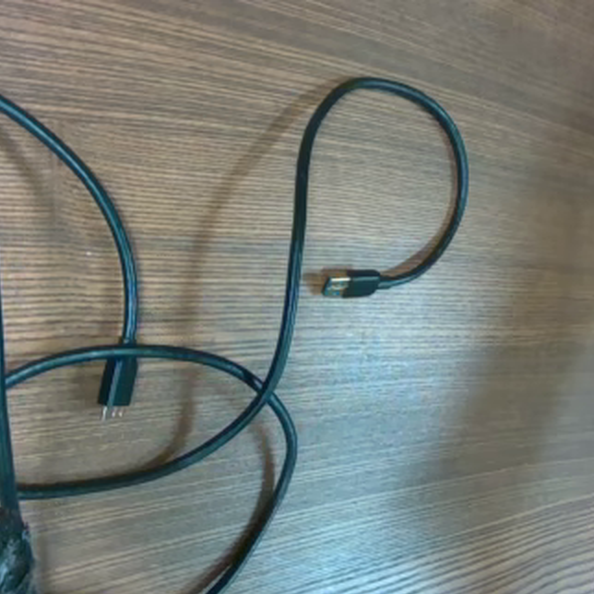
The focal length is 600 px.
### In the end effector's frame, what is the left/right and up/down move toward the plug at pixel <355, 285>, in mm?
It's 17 millimeters right and 43 millimeters down.

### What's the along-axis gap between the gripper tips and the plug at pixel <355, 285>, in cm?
Still 22.2 centimeters.

